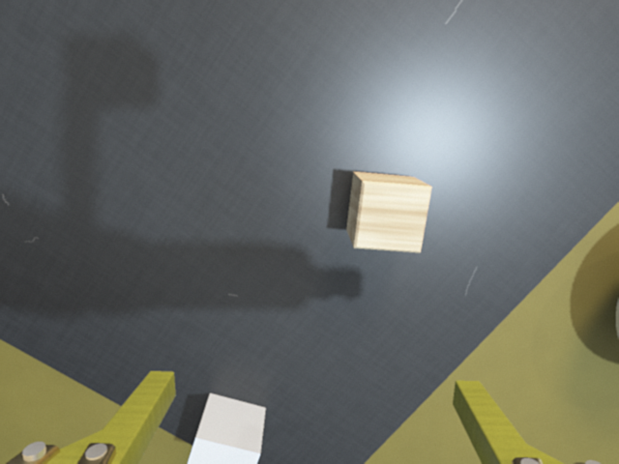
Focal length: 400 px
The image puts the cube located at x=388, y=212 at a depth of 169 mm.
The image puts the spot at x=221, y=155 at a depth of 190 mm.
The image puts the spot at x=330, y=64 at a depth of 180 mm.
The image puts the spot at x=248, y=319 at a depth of 214 mm.
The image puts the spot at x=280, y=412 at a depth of 231 mm.
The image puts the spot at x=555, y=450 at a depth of 245 mm.
